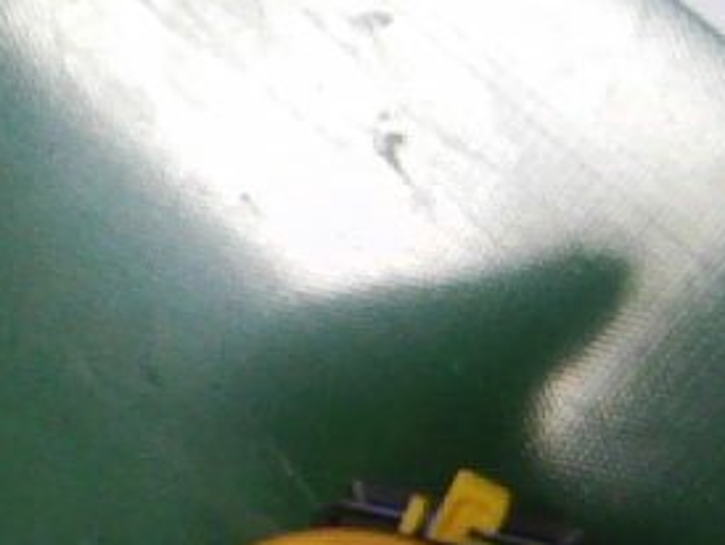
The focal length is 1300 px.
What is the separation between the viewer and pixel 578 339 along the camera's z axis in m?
0.171

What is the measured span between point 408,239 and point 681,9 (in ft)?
0.150

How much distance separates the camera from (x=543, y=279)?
6.76 inches

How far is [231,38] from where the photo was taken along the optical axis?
0.176m

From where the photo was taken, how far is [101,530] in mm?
174

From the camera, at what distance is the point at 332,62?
0.575ft

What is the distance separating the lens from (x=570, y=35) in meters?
0.173

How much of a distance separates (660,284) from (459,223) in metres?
0.027

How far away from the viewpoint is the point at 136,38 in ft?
0.582

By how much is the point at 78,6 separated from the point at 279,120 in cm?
3.2

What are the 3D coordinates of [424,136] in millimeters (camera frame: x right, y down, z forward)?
(8, -18, 174)

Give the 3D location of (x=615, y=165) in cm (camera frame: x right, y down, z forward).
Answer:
(3.3, -1.4, 17.2)

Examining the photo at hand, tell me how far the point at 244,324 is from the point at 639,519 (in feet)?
0.189

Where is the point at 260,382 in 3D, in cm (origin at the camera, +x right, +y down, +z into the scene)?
(-1.4, 1.5, 17.4)

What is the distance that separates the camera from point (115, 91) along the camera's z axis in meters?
0.177

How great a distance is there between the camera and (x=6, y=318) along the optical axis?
0.177 m

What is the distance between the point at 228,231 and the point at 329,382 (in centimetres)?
2.4

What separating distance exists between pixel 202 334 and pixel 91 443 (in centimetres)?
2.1
